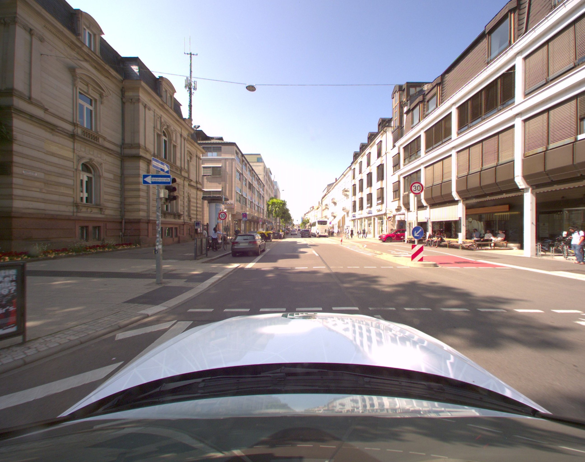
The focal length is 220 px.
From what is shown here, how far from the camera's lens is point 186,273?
7.60 meters

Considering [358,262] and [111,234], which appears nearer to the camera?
[358,262]

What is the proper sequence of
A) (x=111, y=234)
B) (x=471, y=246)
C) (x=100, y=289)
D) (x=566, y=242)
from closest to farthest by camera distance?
(x=100, y=289)
(x=566, y=242)
(x=111, y=234)
(x=471, y=246)

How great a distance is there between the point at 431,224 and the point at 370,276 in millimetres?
21295

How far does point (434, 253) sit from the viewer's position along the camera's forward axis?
1374 centimetres

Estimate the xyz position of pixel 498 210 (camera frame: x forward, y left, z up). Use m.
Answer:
(16.25, -15.01, 1.42)

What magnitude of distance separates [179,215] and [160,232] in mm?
2910

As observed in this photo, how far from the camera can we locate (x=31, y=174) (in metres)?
10.5

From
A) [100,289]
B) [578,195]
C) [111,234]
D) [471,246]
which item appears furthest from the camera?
[471,246]

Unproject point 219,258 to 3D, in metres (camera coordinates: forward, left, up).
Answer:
(13.16, 4.63, -1.68)

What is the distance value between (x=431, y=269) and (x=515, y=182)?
27.3 ft

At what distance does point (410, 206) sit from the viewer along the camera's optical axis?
2305 cm

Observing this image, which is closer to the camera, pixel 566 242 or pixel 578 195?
pixel 566 242

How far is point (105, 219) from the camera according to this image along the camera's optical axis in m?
14.5

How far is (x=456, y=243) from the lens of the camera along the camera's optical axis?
16499mm

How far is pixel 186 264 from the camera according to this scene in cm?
991

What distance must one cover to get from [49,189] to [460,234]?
1020 inches

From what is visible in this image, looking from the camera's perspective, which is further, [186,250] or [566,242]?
[186,250]

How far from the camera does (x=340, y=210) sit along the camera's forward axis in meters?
57.7

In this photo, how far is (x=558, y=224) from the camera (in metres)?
15.3

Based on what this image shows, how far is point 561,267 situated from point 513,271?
8.71 ft

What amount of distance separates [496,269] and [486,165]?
880 cm

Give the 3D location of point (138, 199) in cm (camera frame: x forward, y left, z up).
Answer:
(1610, 1162, 221)
